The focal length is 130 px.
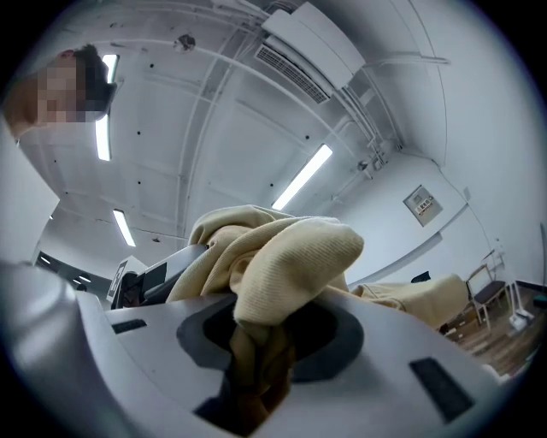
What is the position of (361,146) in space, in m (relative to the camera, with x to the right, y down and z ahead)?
(1.574, -1.344, 1.839)

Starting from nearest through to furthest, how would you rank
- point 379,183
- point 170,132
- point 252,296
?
point 252,296 → point 170,132 → point 379,183

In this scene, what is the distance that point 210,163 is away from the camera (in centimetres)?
189.8

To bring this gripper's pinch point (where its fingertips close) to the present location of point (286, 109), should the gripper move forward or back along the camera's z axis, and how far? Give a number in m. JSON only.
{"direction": "forward", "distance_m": 1.372}

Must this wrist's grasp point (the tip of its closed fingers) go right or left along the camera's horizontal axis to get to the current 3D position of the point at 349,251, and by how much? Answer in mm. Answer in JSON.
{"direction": "right", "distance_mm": 49}

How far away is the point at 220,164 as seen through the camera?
6.549ft

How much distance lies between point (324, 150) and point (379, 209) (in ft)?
5.161

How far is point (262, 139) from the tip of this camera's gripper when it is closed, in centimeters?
215.9

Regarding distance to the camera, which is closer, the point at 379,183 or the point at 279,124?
the point at 279,124

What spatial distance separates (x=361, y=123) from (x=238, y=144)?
1.877 meters

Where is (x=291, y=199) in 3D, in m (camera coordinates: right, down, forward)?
(0.414, -0.480, 2.698)

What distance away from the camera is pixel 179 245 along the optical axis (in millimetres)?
3363

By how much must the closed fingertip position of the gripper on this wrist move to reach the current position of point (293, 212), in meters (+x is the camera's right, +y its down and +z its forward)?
(0.507, -0.284, 2.905)

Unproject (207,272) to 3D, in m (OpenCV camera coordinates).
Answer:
(-0.046, 0.036, 0.084)

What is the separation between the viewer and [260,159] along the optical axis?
2.051 m

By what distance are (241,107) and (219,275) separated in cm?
209.4

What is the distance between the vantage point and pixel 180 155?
1651 millimetres

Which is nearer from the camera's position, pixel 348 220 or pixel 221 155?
pixel 221 155

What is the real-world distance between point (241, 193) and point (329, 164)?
69.67 inches

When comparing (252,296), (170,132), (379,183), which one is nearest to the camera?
(252,296)

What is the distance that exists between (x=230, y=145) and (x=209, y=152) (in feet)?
1.107

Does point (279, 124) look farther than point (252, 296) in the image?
Yes

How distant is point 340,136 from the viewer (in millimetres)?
1690

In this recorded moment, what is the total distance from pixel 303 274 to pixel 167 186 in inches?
117.68

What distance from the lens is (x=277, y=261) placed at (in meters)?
0.064

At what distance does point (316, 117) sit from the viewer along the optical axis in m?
1.236

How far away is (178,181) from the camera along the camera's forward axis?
198.1 cm
